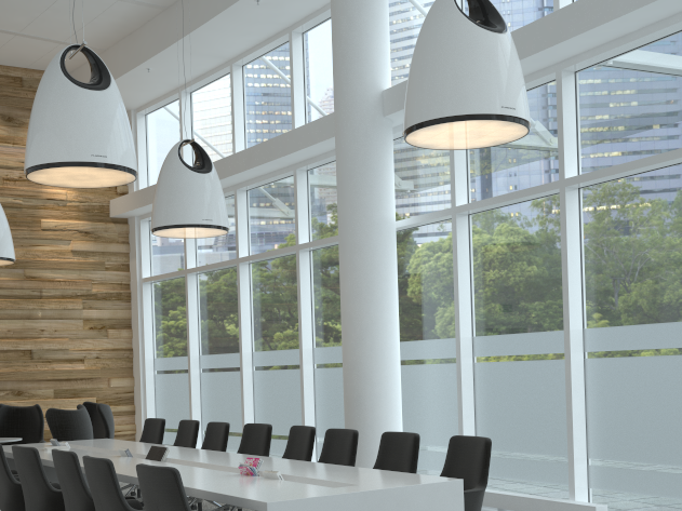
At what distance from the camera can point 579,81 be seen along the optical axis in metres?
9.27

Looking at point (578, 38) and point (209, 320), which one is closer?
point (578, 38)

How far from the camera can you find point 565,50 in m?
8.94

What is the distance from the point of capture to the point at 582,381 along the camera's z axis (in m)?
8.97

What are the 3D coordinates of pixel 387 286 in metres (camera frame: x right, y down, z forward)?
(0.52, 0.35, 10.72)

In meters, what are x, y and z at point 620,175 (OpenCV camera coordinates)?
(2.47, -0.69, 8.67)

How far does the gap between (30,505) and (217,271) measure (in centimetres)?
793

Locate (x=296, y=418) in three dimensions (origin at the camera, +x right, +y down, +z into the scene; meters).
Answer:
(-0.62, 2.27, 13.21)

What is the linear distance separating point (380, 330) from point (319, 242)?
92.9 inches

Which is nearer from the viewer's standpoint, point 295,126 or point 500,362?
point 500,362

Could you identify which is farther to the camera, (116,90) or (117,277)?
(117,277)

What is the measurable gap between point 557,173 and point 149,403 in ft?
31.2

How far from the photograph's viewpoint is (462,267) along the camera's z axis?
10402mm

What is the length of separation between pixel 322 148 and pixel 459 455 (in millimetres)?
6165

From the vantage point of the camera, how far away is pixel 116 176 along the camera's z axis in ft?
25.4

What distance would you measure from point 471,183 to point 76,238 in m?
8.43

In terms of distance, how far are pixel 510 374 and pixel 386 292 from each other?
67.8 inches

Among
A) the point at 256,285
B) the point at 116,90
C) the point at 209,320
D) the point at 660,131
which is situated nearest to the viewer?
the point at 116,90

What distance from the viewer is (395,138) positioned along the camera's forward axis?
11.7 meters

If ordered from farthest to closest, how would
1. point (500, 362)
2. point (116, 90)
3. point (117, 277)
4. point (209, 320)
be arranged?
point (117, 277)
point (209, 320)
point (500, 362)
point (116, 90)

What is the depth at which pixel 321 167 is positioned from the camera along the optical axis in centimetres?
1296

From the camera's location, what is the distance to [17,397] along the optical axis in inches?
615

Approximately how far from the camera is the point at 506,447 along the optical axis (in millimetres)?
9834
